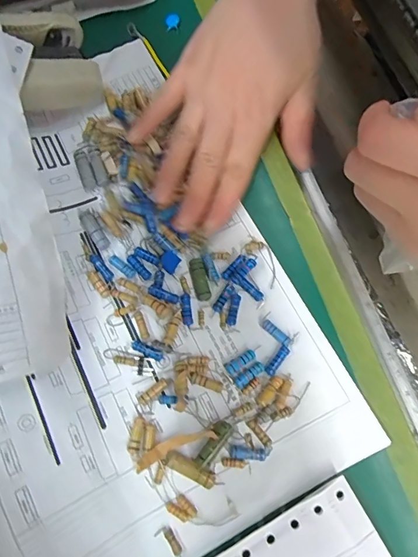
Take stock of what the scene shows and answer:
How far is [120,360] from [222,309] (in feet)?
0.198

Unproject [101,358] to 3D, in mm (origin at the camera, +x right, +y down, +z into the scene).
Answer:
(-56, 42, 222)

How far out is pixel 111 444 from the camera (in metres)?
0.207

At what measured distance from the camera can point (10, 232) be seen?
20.3 cm

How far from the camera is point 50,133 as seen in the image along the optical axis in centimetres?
26.6

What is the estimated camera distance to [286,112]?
247 millimetres

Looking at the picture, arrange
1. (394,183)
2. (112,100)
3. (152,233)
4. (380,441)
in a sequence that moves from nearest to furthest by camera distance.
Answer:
(394,183) → (380,441) → (152,233) → (112,100)

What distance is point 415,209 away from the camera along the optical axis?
0.590 ft

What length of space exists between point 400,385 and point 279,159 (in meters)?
0.146

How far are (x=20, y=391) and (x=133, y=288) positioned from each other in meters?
0.076

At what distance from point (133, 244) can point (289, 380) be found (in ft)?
0.376

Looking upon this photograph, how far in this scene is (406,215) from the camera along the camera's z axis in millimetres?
185

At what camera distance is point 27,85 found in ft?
0.768

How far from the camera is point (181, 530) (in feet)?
0.656

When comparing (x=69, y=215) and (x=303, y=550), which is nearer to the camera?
(x=303, y=550)

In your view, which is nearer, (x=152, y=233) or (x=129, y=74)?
(x=152, y=233)

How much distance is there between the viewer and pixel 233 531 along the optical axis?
0.653ft

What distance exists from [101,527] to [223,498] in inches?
2.22

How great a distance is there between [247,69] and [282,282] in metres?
0.123

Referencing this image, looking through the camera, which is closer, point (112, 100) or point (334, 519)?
point (334, 519)

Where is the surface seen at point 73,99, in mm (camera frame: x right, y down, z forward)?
(-84, -110, 262)

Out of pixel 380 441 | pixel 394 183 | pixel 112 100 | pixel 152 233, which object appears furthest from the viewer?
pixel 112 100

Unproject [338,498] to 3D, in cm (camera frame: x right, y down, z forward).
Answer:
(6.0, 10.2, 19.6)
